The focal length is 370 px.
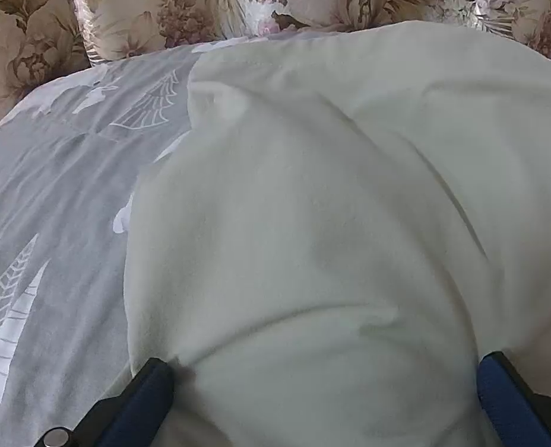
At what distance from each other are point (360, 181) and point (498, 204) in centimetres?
5.0

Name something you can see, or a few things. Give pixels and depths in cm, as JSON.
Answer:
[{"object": "grey bedsheet", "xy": [24, 249], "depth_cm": 18.3}]

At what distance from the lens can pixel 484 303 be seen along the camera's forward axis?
98 mm

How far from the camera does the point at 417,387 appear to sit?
3.37 inches

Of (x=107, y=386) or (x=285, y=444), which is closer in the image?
(x=285, y=444)

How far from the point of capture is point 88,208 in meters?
0.195

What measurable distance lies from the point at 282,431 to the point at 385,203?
2.88 inches

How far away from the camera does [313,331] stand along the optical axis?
9.6 centimetres

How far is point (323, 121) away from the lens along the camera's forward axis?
0.411ft

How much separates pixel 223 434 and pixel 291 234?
62 millimetres

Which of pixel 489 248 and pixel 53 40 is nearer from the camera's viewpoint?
pixel 489 248

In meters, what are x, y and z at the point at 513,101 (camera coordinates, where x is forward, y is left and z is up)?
(0.120, -0.094, 0.053)

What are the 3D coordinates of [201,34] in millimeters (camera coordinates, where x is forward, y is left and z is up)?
(438, 104, 253)

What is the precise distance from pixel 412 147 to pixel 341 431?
9.7 cm

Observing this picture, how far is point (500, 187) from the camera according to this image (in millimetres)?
110

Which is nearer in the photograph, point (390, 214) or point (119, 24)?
point (390, 214)

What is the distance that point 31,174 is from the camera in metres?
0.236

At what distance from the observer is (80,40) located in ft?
1.480
